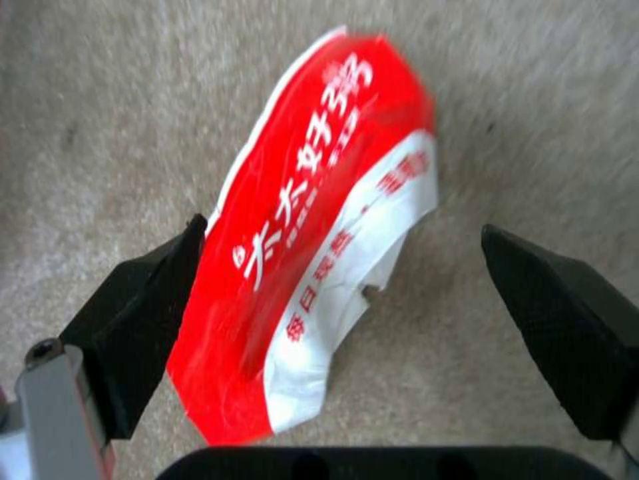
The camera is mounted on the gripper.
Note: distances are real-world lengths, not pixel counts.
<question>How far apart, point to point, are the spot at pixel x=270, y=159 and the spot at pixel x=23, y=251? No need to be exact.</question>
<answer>21 cm.</answer>
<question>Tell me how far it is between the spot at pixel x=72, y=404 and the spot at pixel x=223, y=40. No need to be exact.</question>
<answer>18 cm.</answer>
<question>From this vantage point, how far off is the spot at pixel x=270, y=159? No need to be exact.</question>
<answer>14 cm.</answer>
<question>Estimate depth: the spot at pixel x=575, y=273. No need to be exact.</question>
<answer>9 cm.</answer>
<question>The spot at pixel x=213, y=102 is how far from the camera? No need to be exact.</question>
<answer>19 cm.</answer>
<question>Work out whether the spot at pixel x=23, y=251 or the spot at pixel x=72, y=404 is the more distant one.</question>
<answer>The spot at pixel x=23, y=251.</answer>
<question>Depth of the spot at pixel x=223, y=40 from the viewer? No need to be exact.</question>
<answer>20 cm.</answer>
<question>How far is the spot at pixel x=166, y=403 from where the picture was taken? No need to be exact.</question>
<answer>17 cm.</answer>
